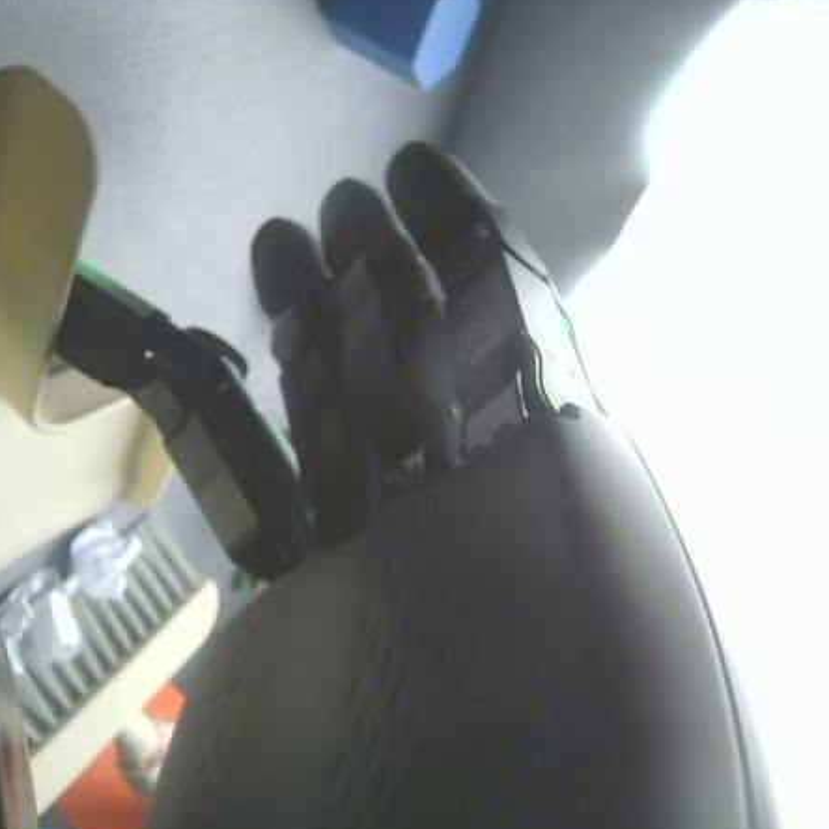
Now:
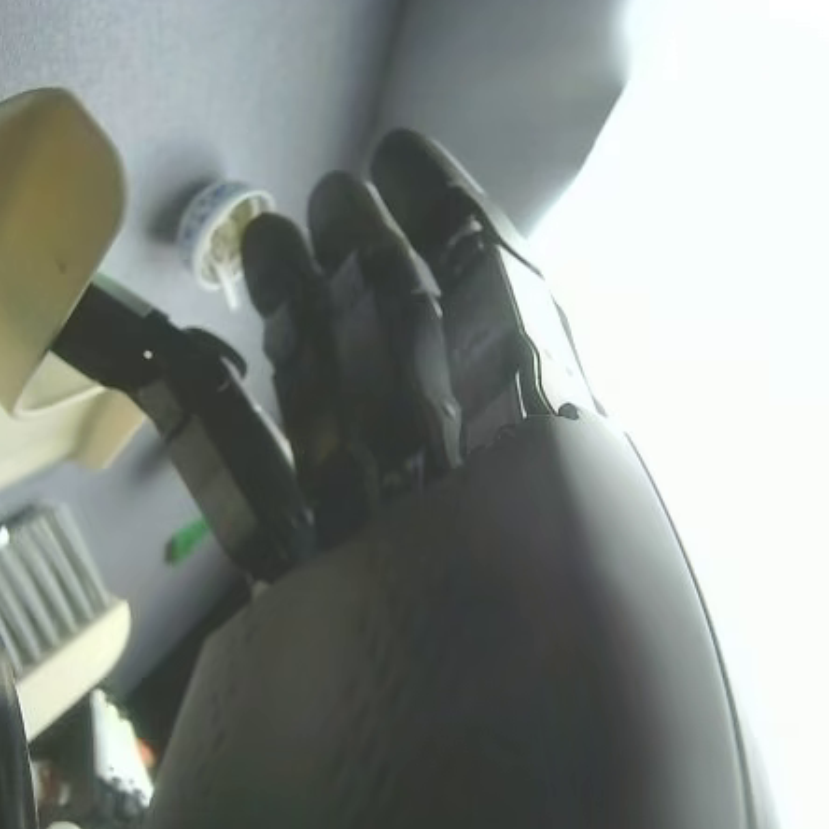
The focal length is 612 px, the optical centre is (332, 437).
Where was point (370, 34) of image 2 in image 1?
[433, 142]
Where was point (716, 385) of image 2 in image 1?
[736, 423]
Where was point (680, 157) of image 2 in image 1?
[695, 234]
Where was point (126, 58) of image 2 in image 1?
[268, 188]
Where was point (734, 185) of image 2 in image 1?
[743, 256]
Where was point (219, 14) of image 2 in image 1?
[331, 148]
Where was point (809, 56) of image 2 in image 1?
[799, 156]
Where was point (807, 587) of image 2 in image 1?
out of view
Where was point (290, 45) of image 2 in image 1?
[375, 161]
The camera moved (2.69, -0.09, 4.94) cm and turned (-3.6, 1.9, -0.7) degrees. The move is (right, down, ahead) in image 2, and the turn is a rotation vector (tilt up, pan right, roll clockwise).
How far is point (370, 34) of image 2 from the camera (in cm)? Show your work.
Same point in image 1: (433, 142)
Lens distortion: small
Corrected for the turn = (433, 142) rotated by (3.6, -1.9, 0.7) degrees = (419, 96)
Shift in y = 96 - 34 = 62 px
Pixels from centre = 96 - 437 = -341 px
Depth = (focal length · move down - pixels from centre · move ahead) / shift = (612 · (-0.09) - (-341) · 4.94) / 62 = (-55.08 - (-1684.54)) / 62 = 1629.46 / 62 = 26.3 cm
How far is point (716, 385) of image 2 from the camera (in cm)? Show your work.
Same point in image 1: (736, 423)
Lens distortion: small
Corrected for the turn = (736, 423) rotated by (3.6, -1.9, 0.7) degrees = (709, 390)
Shift in x = 709 - 716 = -7 px, too small to triangulate
Depth by eye ≈ 32.9 cm
